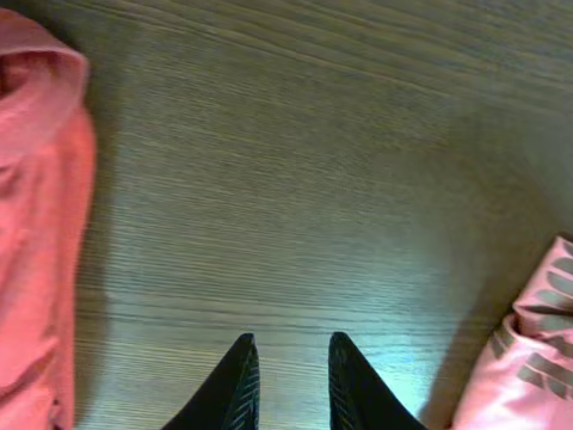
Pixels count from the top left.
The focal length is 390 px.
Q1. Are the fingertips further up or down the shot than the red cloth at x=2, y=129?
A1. down

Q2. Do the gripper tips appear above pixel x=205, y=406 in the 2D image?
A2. yes

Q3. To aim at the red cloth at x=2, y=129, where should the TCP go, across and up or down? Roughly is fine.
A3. 12 cm left; 4 cm up

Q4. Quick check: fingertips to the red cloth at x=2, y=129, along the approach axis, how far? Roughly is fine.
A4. 8 cm

